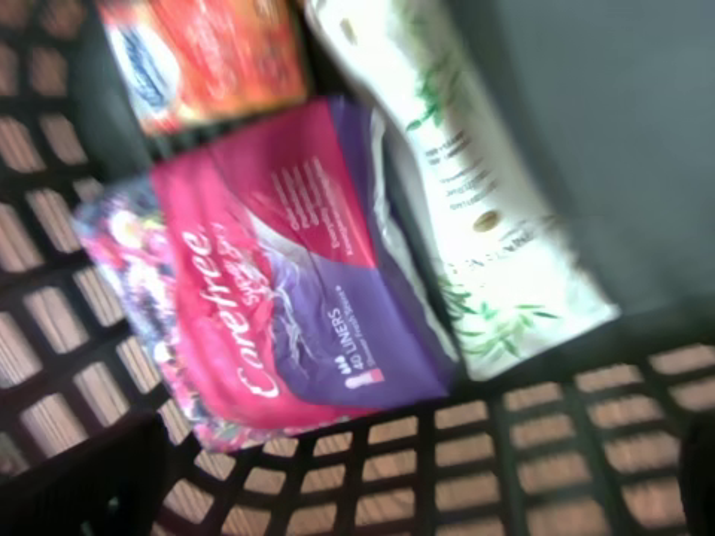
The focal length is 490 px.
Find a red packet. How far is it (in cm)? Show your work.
Pixel: (207, 52)
Edge pixels: (121, 70), (294, 31)
Apparent size = sqrt((294 - 121)^2 + (70 - 31)^2) = 177 px
Actual size ≈ 7.7 cm
Depth = focal length * actual size / apparent size = 490 * 7.7 / 177 = 21.3 cm
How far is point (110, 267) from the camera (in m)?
0.198
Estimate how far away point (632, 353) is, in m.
0.244
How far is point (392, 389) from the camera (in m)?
0.210
